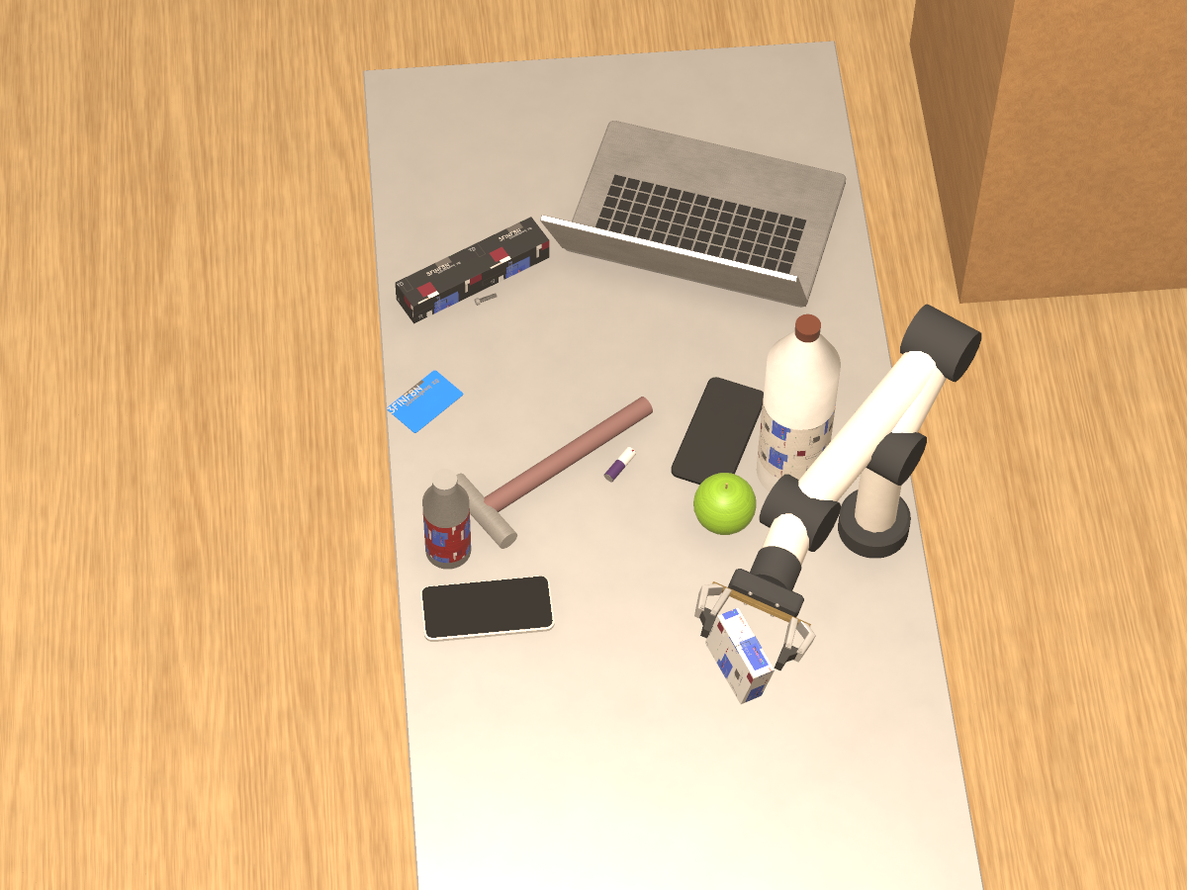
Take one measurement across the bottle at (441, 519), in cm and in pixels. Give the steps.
True size ≈ 5.5 cm
Opposite edges: (424, 520), (469, 518)
Size in the image = √((469 − 424)² + (520 − 518)²) = 45 px
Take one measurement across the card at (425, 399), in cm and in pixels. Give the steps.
True size ≈ 8.2 cm
Opposite edges: (401, 420), (449, 381)
Size in the image = √((449 − 401)² + (420 − 381)²) = 62 px
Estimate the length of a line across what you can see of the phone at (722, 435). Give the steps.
True size ≈ 7.7 cm
Opposite edges: (691, 422), (746, 445)
Size in the image = √((746 − 691)² + (445 − 422)²) = 60 px
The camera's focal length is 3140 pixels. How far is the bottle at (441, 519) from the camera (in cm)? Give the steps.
Depth = focal length × true size ÷ size in the image = 3140 × 5.5 ÷ 45 = 383.8 cm
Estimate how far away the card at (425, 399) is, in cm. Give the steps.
Depth = focal length × true size ÷ size in the image = 3140 × 8.2 ÷ 62 = 415.3 cm
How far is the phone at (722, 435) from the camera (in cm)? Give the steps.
Depth = focal length × true size ÷ size in the image = 3140 × 7.7 ÷ 60 = 403.0 cm
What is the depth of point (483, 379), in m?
4.00
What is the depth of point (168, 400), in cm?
495.8
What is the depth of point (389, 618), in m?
4.74
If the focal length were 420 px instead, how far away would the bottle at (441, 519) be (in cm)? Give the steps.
Depth = focal length × true size ÷ size in the image = 420 × 5.5 ÷ 45 = 51.3 cm
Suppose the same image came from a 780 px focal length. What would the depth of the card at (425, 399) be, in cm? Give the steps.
Depth = focal length × true size ÷ size in the image = 780 × 8.2 ÷ 62 = 103.2 cm
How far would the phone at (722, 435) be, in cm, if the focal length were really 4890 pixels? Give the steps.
Depth = focal length × true size ÷ size in the image = 4890 × 7.7 ÷ 60 = 627.5 cm
